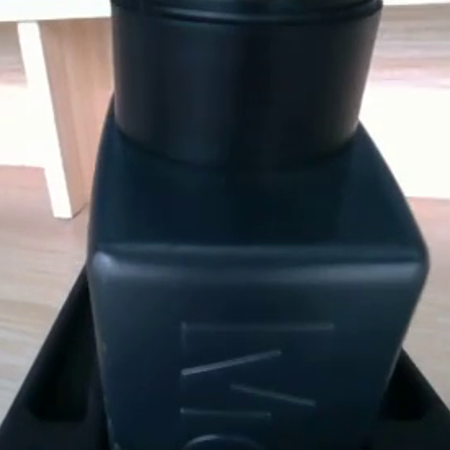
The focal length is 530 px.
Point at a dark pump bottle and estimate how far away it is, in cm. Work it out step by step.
Pixel: (259, 262)
Edge pixels: (90, 239), (421, 239)
Span in pixels = 421 - 90 = 331 px
Real span ≈ 3.6 cm
Distance = focal length × real span / span in pixels = 530 × 3.6 / 331 = 5.8 cm
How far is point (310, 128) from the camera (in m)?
0.062
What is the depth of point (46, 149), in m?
0.444
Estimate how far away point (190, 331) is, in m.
0.059
